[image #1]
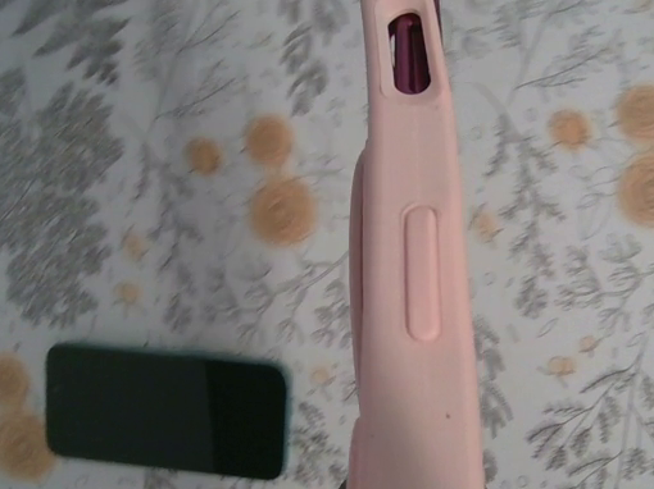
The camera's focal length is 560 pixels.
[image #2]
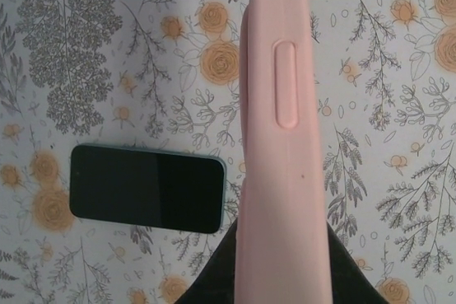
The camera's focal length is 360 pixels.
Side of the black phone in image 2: left.
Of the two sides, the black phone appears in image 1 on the left.
